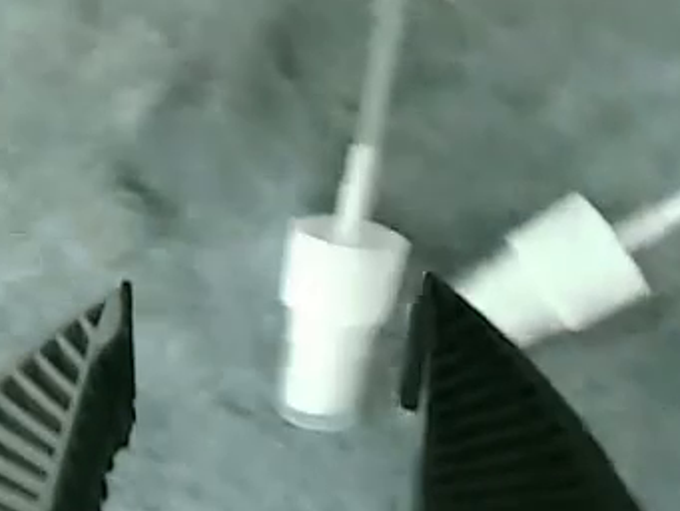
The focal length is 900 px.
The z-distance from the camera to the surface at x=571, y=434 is 10.6 cm.
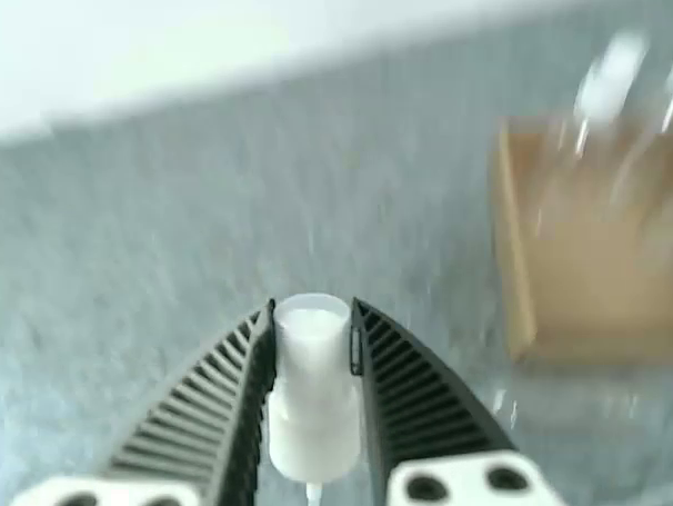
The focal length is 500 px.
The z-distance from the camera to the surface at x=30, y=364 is 42.2 cm.
